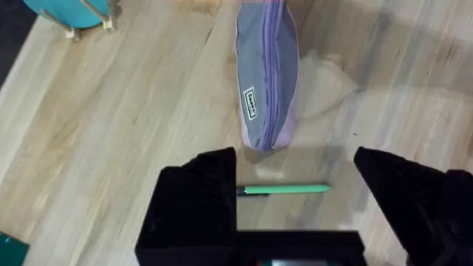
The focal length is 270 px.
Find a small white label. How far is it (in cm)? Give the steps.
Location: (251, 103)
Edge pixels: (248, 88), (252, 118)
Size in the image = √((252 − 248)² + (118 − 88)²) = 30 px
Actual size ≈ 3.9 cm
Distance = focal length × actual size / size in the image = 270 × 3.9 / 30 = 35.1 cm
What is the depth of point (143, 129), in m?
0.423
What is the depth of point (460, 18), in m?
0.376
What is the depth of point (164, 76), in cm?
43.1
